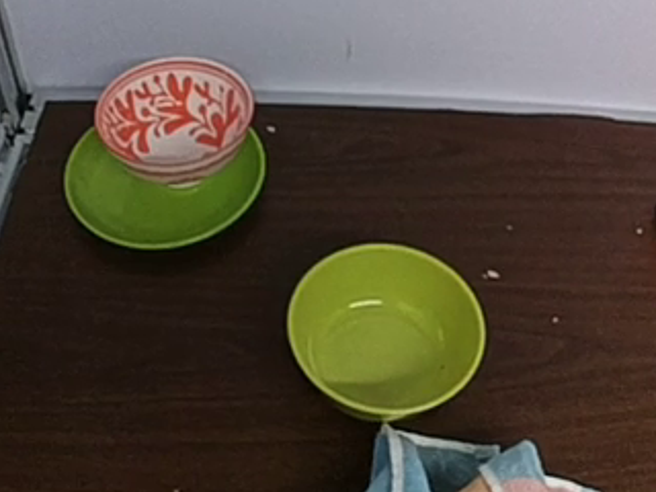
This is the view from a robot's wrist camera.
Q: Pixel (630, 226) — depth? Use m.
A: 0.515 meters
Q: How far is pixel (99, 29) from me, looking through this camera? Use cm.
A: 55.1 centimeters
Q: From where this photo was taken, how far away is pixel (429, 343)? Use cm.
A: 42.7 centimeters
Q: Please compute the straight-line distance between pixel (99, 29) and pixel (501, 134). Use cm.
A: 35.8 centimeters
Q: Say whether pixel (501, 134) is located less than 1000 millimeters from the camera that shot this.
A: yes
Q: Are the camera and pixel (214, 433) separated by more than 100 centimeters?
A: no
